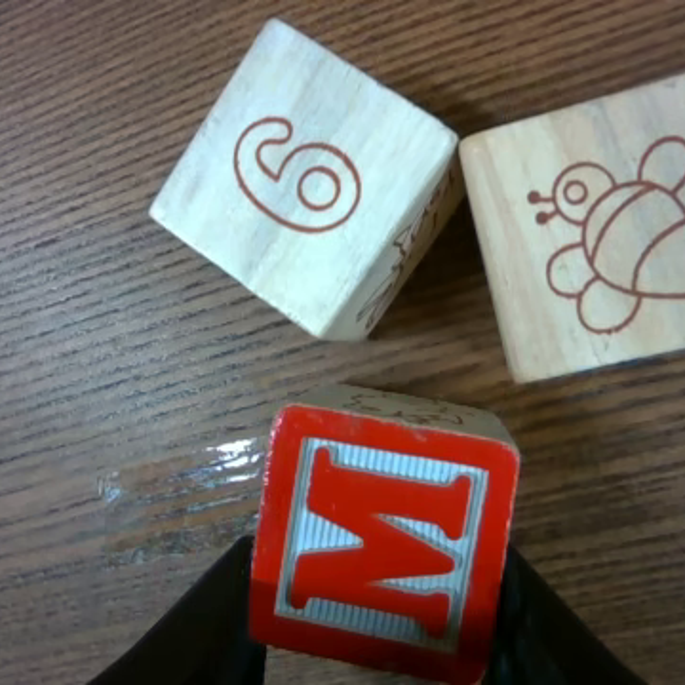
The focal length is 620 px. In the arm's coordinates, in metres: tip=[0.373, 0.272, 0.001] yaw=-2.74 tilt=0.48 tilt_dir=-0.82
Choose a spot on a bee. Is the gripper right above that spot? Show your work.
Bee: pixel (621, 227)
Going straight down, the gripper lands at: (371, 567)
Gap right in the image: about 0.032 m
Gap up in the image: about 0.048 m
Image right, in the arm's axes = (cos(yaw), sin(yaw)) = (cos(-2.74), sin(-2.74)) = (-0.920, -0.391)
Image up, in the arm's axes = (-sin(yaw), cos(yaw)) = (0.391, -0.920)
Move = gap right * image right + gap up * image up = 0.032 * (-0.920, -0.391) + 0.048 * (0.391, -0.920) = (-0.011, -0.057) m
Target = tip + move = (0.373, 0.272) + (-0.011, -0.057) = (0.362, 0.215) m
Length of the move = sqrt((-0.011)^2 + (-0.057)^2) = 0.058 m
Lined up (within 0.02 m)? 0.058 >= 0.02, so no
